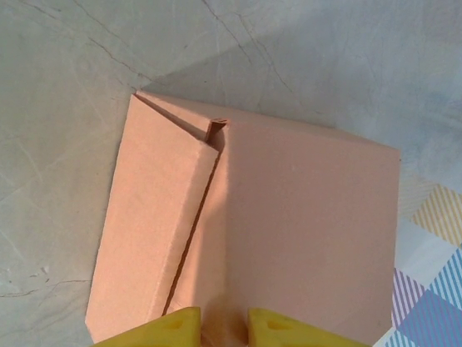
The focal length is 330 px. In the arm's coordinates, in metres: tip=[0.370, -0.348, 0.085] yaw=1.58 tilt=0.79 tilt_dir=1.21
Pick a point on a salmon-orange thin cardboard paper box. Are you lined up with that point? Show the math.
Salmon-orange thin cardboard paper box: at (240, 210)
Spot straight below the gripper: (224, 325)
Error right in the image ≈ 0.016 m
Error up in the image ≈ 0.028 m
Image right, in the arm's axes = (cos(yaw), sin(yaw)) = (cos(1.58), sin(1.58)) = (-0.009, 1.000)
Image up, in the arm's axes = (-sin(yaw), cos(yaw)) = (-1.000, -0.009)
Move = error right * image right + error up * image up = 0.016 * (-0.009, 1.000) + 0.028 * (-1.000, -0.009) = (-0.028, 0.016) m
Target = tip + move = (0.370, -0.348) + (-0.028, 0.016) = (0.342, -0.332) m
Distance to move = sqrt((-0.028)^2 + 0.016^2) = 0.032 m
Lined up (within 0.02 m)? 0.032 >= 0.02, so no
